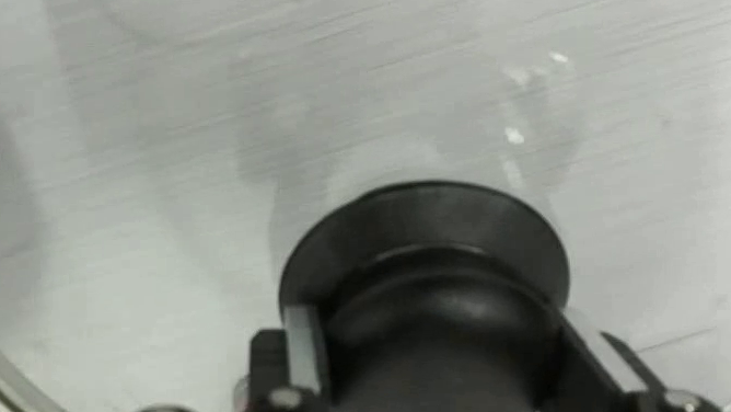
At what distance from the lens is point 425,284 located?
0.151m

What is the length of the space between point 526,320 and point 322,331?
0.128 feet

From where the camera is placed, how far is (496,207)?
0.164m

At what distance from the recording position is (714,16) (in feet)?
1.307

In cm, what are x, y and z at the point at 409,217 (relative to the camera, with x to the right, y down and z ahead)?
(0.8, 0.2, 16.0)

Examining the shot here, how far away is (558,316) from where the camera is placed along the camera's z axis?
163mm

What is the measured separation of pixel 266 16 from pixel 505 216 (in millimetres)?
229

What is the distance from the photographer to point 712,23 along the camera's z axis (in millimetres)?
400

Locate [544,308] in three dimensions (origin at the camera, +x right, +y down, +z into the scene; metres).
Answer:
(0.035, 0.020, 0.160)

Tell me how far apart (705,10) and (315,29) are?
180 mm

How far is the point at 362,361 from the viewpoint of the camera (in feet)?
0.498

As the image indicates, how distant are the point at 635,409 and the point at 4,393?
151mm

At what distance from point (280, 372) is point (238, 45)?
0.251 meters

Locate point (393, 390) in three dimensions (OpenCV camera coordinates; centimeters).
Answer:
(0.5, 3.6, 15.4)

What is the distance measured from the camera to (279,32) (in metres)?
0.367

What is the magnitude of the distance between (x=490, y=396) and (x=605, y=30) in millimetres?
274

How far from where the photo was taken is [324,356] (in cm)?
14.5

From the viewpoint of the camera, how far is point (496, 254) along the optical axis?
0.532 feet
